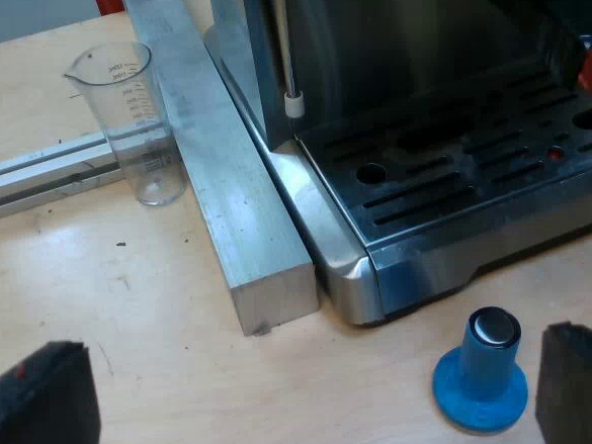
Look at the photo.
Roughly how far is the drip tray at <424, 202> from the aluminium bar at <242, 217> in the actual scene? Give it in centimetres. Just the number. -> 11.3
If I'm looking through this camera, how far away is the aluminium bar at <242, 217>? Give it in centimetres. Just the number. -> 38.7
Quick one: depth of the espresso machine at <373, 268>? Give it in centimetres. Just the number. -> 34.6
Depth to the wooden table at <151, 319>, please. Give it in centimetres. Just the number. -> 40.5
